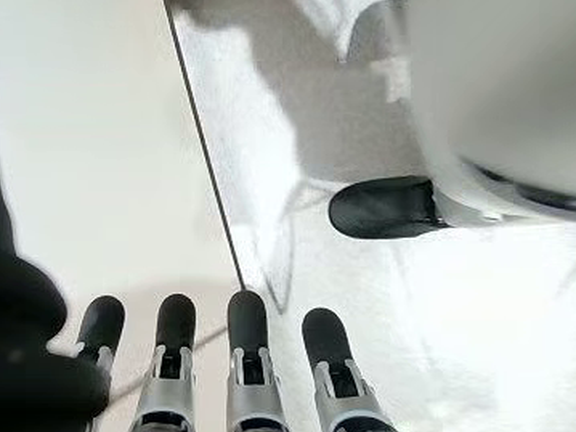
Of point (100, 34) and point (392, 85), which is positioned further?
point (392, 85)

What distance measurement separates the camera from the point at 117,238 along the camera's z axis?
1.010ft

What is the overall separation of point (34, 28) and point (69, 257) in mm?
140

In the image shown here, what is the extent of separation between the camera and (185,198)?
45.5 cm

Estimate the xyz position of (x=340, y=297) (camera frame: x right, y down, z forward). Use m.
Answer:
(0.058, 0.094, 0.594)

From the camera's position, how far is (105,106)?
34.0 cm

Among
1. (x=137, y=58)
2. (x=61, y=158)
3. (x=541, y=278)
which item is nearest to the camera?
(x=61, y=158)

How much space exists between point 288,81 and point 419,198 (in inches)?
8.02

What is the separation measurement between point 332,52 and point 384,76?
0.215ft

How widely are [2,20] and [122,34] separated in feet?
0.541

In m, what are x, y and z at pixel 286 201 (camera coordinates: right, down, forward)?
(-0.003, -0.017, 0.602)

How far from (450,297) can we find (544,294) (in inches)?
3.62

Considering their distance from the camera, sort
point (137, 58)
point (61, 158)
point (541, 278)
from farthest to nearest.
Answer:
point (541, 278)
point (137, 58)
point (61, 158)

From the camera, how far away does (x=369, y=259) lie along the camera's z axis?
599 mm

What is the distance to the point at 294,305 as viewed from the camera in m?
0.592

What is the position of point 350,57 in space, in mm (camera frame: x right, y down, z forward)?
(70, -186, 609)

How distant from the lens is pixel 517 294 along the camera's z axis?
23.58 inches

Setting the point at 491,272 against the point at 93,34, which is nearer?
the point at 93,34

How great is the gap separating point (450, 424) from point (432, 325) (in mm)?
103

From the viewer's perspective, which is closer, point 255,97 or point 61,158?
point 61,158

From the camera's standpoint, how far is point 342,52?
0.610 metres

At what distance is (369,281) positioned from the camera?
595 millimetres

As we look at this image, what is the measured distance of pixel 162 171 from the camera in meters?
0.416
